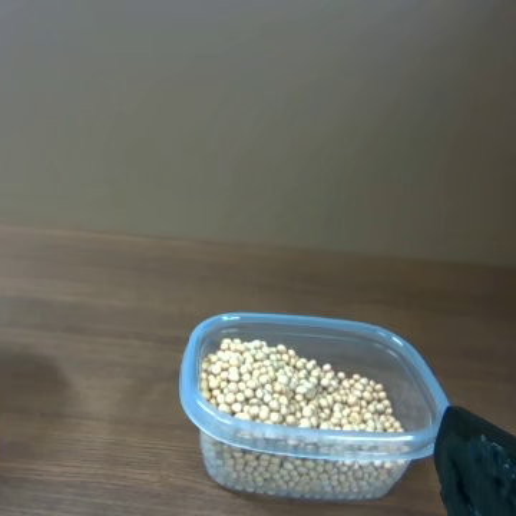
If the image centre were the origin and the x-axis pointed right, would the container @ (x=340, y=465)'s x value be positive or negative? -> Positive
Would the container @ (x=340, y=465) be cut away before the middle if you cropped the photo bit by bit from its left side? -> No
